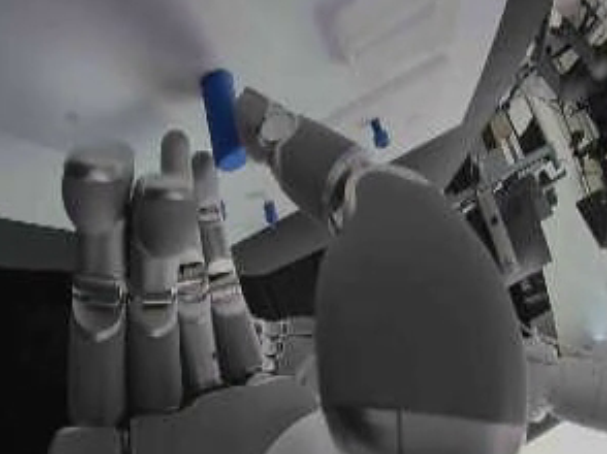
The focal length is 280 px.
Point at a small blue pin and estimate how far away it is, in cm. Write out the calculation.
Position in the image: (219, 120)
Opposite edges: (215, 72), (231, 169)
Span in the image = sqrt((231 - 215)**2 + (169 - 72)**2) = 98 px
True span ~ 4.1 cm
Depth = focal length * true span / span in the image = 280 * 4.1 / 98 = 11.7 cm
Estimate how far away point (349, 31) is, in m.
0.14
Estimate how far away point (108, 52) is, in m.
0.10
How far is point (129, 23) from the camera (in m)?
0.09
